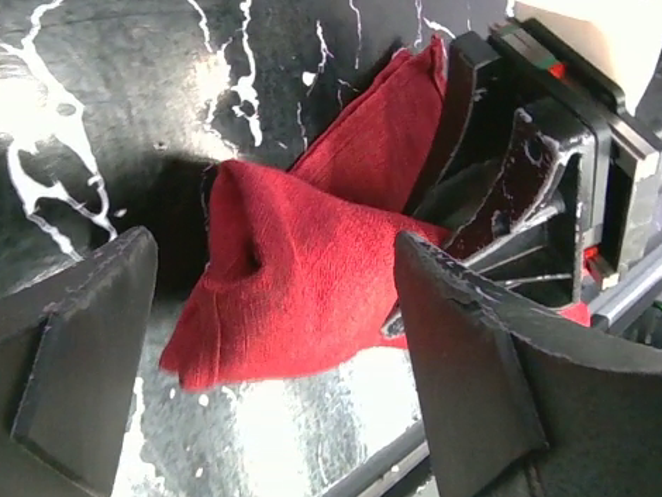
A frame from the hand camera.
Query: Is the red napkin at pixel (293, 294) less than 2 inches away from the gripper tips or not? Yes or no?
Result: yes
